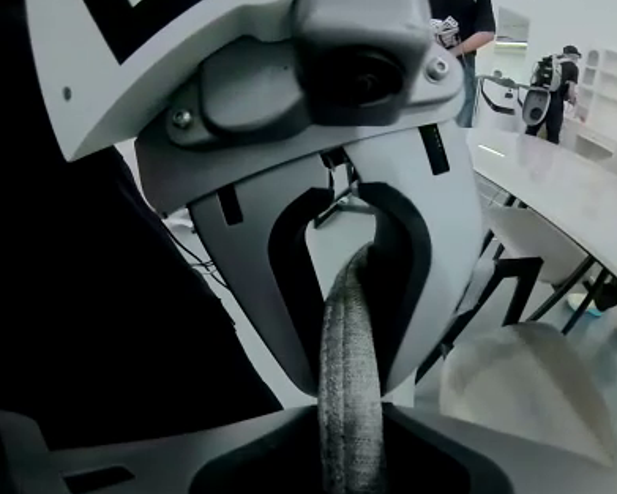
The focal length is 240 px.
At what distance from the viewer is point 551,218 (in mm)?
240

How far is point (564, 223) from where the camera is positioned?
22.7 centimetres

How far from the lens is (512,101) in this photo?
2496mm

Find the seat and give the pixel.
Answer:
[535,387]

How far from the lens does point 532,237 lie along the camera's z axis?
0.62 meters

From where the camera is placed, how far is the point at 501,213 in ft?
2.50

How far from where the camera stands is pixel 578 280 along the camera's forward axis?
1.412 feet

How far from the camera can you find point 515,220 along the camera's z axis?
0.72 m
